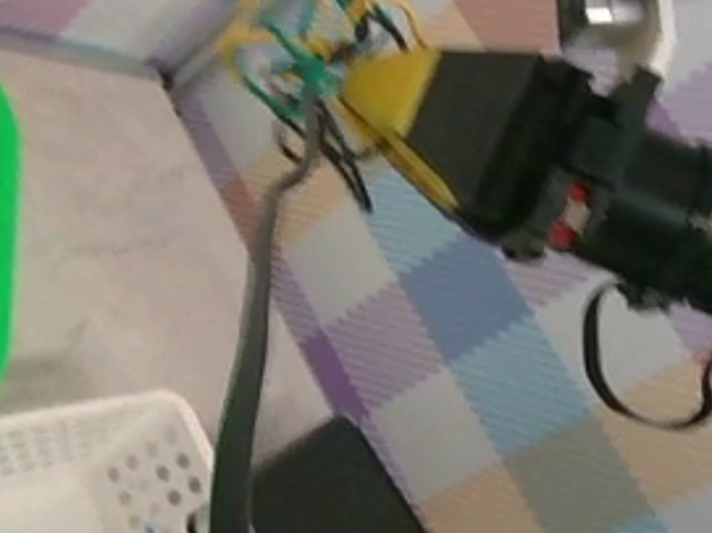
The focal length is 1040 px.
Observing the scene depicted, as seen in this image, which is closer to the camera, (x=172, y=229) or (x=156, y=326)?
(x=156, y=326)

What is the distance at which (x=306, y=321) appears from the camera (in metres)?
0.969

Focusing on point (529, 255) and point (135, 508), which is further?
point (135, 508)

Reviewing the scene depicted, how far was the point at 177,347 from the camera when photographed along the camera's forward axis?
0.742 meters

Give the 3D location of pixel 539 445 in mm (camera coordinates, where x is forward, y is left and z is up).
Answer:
(870, -146, -144)

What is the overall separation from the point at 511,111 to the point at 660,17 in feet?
0.215

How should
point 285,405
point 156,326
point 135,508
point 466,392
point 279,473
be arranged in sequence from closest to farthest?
1. point 135,508
2. point 279,473
3. point 156,326
4. point 285,405
5. point 466,392

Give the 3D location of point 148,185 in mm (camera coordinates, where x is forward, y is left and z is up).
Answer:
(834, 171, 67)

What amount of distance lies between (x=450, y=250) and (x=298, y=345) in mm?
154

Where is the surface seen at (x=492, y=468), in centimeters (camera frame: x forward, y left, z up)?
(88.8, -11.1, -16.7)

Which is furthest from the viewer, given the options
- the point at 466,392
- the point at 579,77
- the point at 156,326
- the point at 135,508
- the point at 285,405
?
the point at 466,392

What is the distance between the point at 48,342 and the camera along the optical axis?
2.096ft

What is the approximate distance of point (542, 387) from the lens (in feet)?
2.851

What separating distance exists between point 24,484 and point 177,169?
392mm

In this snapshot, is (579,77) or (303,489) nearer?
(579,77)

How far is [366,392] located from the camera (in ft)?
3.086

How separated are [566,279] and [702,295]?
475mm

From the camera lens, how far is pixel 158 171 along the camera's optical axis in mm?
856

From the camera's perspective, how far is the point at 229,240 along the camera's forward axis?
887 mm

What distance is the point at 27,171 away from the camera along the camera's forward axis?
0.715m

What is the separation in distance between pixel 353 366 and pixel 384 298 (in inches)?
2.74

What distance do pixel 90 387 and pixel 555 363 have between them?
394mm

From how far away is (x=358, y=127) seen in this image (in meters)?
0.387
